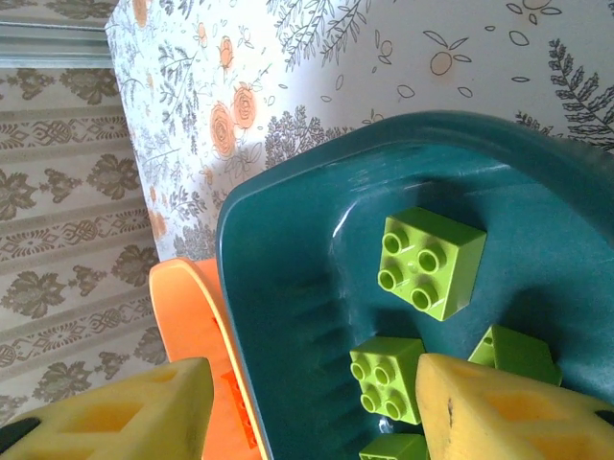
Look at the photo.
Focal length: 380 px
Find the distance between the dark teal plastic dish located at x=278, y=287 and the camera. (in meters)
The depth is 0.193 meters.
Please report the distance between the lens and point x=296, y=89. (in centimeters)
Looks like 20.2 centimeters.
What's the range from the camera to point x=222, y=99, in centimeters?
It's about 27.0 centimeters away.
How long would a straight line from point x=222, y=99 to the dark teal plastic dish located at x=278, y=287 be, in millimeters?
Straight line: 154 millimeters.
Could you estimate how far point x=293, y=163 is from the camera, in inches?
4.4 inches.
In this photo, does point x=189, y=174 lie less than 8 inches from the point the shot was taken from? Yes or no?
No
